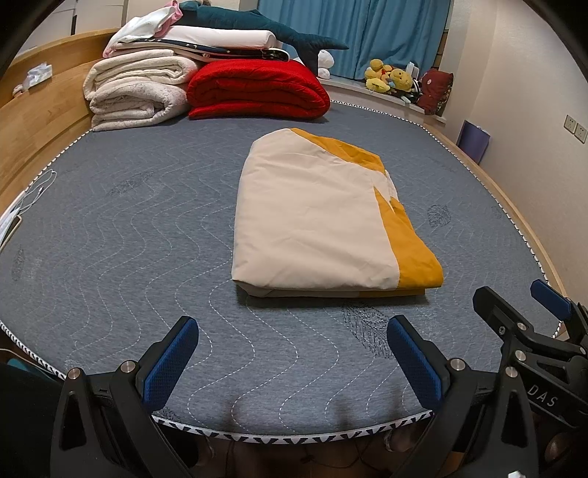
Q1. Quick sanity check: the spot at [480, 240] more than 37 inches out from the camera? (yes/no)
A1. no

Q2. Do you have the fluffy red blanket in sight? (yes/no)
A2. yes

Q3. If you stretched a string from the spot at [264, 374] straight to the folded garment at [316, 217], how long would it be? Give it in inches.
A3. 8.5 inches

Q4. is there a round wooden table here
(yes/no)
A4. no

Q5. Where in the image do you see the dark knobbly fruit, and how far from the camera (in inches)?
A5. dark knobbly fruit not found

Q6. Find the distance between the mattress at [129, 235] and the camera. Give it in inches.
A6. 13.2 inches

